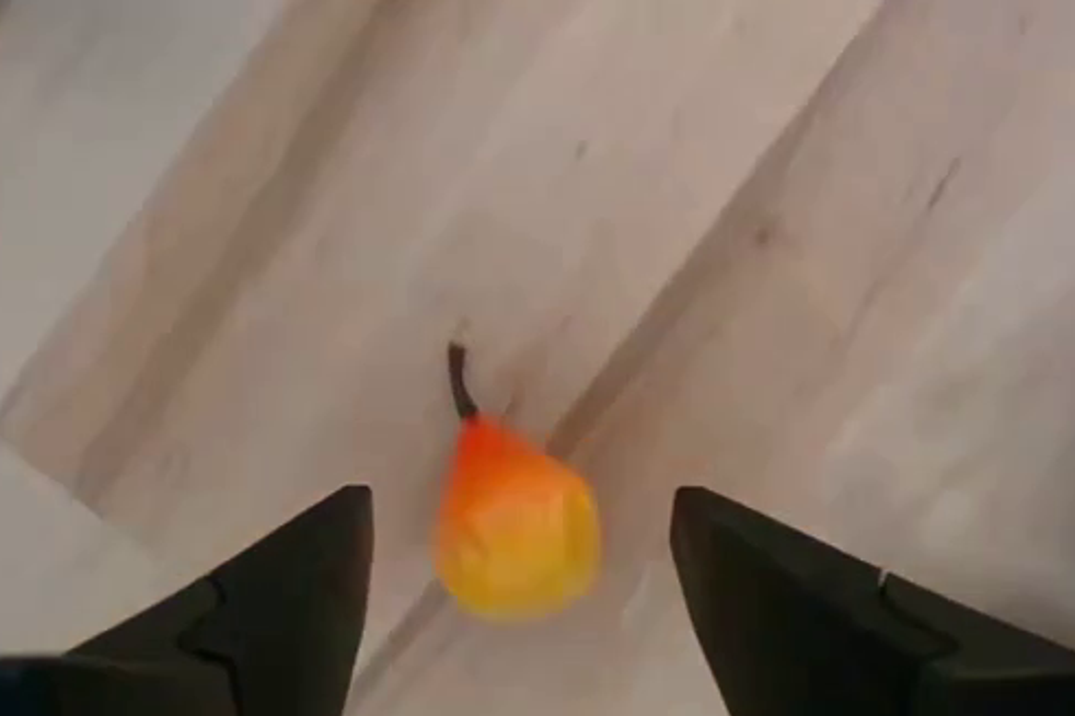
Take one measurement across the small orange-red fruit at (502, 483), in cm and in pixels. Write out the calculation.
Actual size ≈ 2.7 cm
Edge pixels: (443, 479), (591, 489)
Size in pixels = sqrt((591 - 443)^2 + (489 - 479)^2) = 148 px
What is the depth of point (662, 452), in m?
0.14
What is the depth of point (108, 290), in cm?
14.2
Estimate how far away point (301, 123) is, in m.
0.14
